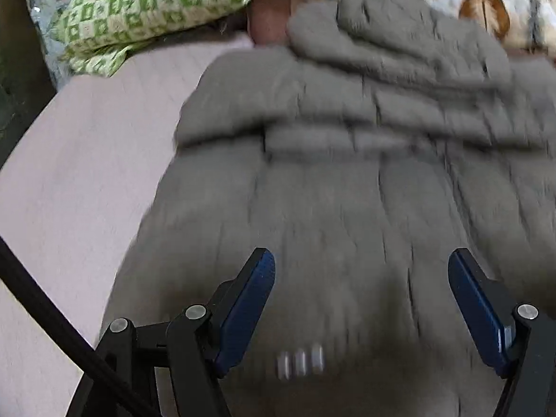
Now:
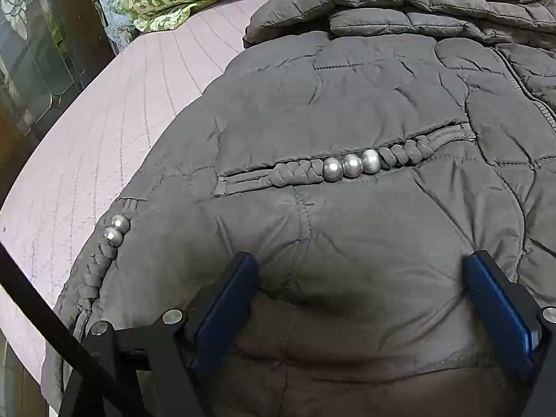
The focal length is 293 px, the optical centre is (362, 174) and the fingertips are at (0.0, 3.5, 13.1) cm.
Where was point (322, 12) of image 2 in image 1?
[257, 124]
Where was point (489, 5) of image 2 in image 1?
[444, 117]
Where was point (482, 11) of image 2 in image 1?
[435, 128]
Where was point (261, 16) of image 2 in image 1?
[190, 120]
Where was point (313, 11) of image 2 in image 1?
[246, 126]
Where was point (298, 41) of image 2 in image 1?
[231, 161]
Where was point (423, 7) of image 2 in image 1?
[369, 125]
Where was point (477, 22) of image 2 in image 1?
[427, 138]
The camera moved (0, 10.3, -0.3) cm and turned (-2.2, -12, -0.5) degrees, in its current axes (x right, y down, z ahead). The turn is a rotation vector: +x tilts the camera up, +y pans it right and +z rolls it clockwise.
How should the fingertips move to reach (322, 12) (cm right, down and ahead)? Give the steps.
Same point in image 1: (257, 124)
Lens distortion: too large to triangulate
Depth ≈ 24.1 cm
Right of the camera ≈ -3.7 cm
Down from the camera ≈ -15.2 cm
From the fingertips = (right, down, depth) - fingertips = (-3.7, -15.2, 24.1) - (0.0, 3.5, 13.1) = (-3.7, -18.7, 11.0) cm
If I closed now, would that point be between the fingertips? no
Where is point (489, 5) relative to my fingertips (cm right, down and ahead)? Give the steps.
Same point in image 1: (444, 117)
Lens distortion: too large to triangulate
Depth ≈ 21.8 cm
Right of the camera ≈ 11.7 cm
Down from the camera ≈ -15.6 cm
From the fingertips = (right, down, depth) - fingertips = (11.7, -15.6, 21.8) - (0.0, 3.5, 13.1) = (11.7, -19.1, 8.7) cm
If I closed now, would that point be between the fingertips? no
